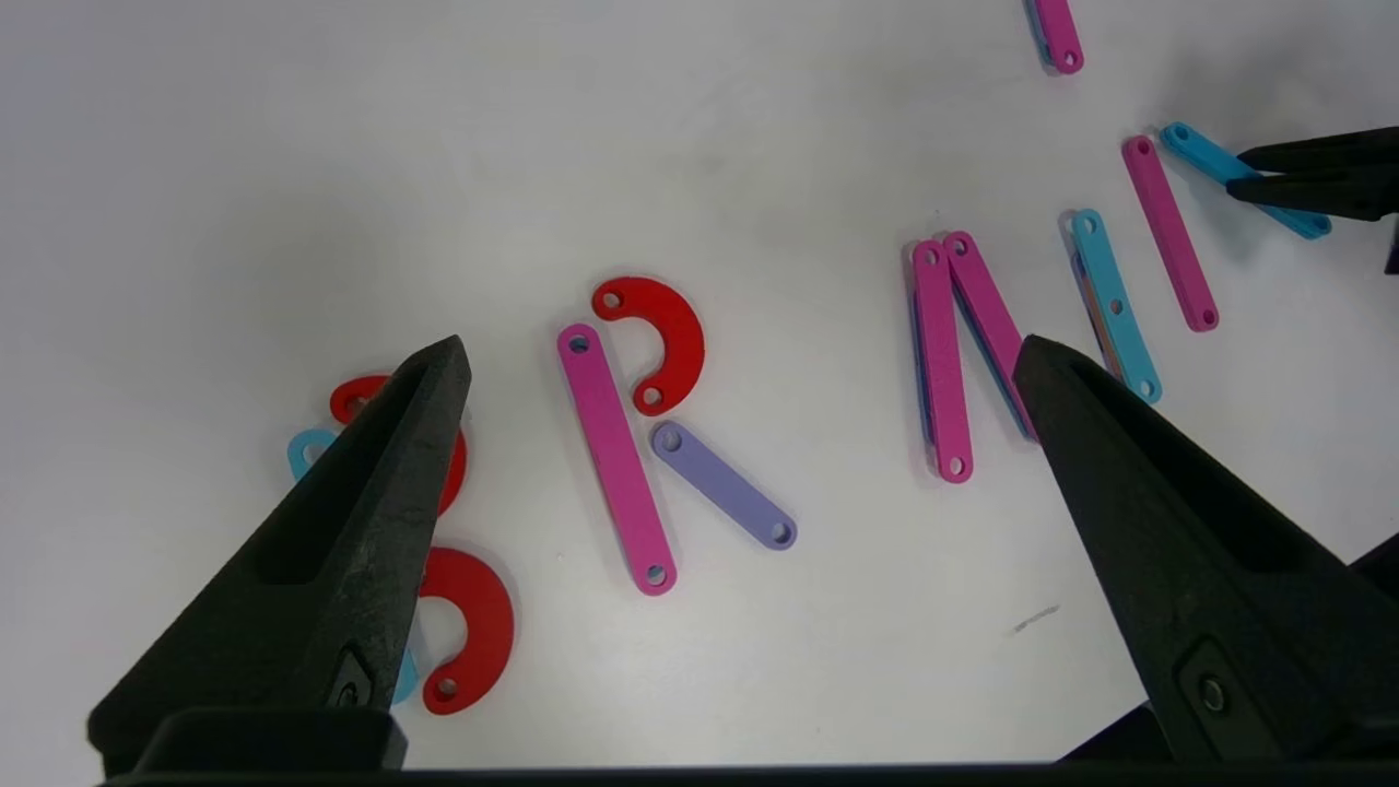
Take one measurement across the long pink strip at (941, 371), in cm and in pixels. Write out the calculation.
Physical size ≈ 13.1 cm
Opposite edges: (926, 240), (955, 482)
Apparent size = sqrt((955 - 926)^2 + (482 - 240)^2) = 244 px
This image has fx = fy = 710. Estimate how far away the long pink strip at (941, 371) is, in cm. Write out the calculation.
Depth = focal length * physical size / apparent size = 710 * 13.1 / 244 = 38.1 cm
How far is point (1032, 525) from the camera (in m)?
0.390
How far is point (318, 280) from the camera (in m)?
0.314
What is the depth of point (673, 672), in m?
0.333
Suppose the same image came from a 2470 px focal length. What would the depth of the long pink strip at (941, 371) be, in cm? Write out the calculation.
Depth = focal length * physical size / apparent size = 2470 * 13.1 / 244 = 132.6 cm
